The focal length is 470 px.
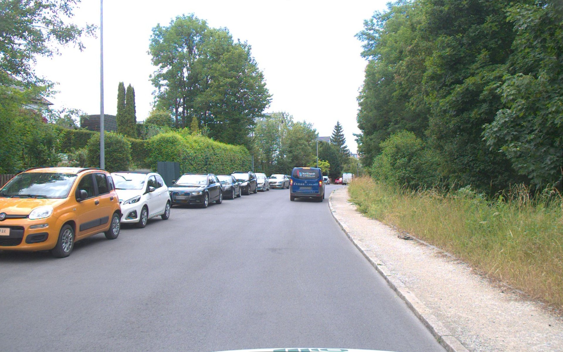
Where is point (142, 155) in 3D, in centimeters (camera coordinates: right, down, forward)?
(-877, -105, 2892)

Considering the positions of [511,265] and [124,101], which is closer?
[511,265]

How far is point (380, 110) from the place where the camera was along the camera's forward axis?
39202 mm

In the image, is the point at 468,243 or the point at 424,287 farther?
the point at 468,243

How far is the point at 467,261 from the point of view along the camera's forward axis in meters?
7.58

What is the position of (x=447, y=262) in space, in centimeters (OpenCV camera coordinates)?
(262, 139, 769)

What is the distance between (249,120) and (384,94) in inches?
713

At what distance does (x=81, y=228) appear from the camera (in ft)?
29.4

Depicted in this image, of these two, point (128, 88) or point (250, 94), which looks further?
point (250, 94)

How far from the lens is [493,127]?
12.0 m

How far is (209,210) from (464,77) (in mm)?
10588

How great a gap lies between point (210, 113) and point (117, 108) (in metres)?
18.4

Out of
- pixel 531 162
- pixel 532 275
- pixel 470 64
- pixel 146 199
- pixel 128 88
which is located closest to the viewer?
pixel 532 275

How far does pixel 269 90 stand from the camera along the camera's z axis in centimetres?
5227

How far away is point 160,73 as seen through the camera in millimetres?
49937

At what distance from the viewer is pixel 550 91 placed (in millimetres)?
10477

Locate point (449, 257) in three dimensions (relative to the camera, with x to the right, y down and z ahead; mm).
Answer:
(2827, 1385, 8166)

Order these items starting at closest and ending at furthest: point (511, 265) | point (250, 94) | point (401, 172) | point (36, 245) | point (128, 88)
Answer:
point (511, 265) → point (36, 245) → point (401, 172) → point (128, 88) → point (250, 94)

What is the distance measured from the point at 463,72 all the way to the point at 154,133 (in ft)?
78.7

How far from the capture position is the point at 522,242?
6374 millimetres

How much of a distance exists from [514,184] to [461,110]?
9.74ft

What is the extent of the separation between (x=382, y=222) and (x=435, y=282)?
322 inches

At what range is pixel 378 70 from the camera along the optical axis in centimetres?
3658
